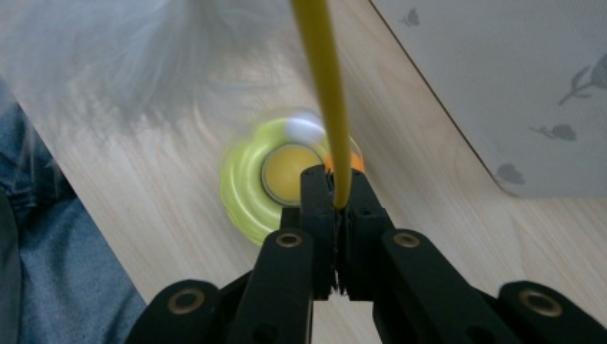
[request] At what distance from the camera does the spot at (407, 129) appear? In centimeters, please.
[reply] 24 centimeters.
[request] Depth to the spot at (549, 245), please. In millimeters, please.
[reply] 238 millimeters.
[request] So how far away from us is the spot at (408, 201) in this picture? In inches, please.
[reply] 9 inches.
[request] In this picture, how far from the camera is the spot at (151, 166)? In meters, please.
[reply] 0.23 meters.
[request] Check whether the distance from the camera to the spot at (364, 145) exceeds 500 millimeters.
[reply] Nope.
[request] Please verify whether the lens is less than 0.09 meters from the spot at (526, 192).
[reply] Nope.
